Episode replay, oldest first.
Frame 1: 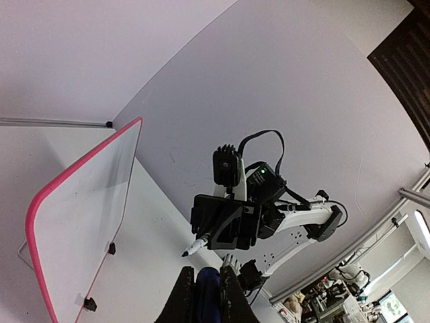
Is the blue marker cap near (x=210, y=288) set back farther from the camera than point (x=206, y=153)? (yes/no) No.
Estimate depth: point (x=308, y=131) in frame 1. 770 millimeters.
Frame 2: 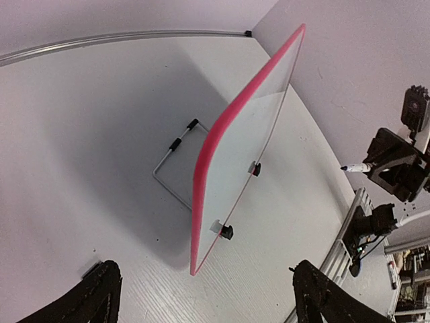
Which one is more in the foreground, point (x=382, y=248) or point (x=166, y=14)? Point (x=166, y=14).
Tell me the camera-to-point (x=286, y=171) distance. 549 millimeters.
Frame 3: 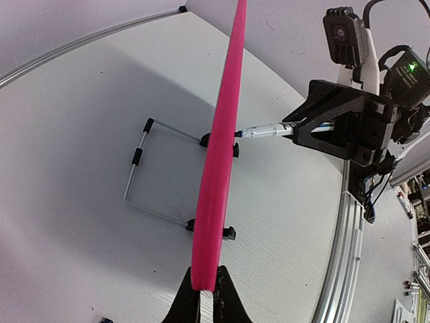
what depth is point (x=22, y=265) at 195 millimeters.
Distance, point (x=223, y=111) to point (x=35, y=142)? 341 millimeters.
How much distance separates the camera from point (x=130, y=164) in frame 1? 472 millimeters.
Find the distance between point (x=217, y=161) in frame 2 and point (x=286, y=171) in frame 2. 465 millimeters.
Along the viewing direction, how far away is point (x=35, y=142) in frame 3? 277 millimeters.
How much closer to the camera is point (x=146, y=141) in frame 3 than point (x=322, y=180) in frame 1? 401 millimeters.
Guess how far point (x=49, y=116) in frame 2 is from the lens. 308 millimeters.
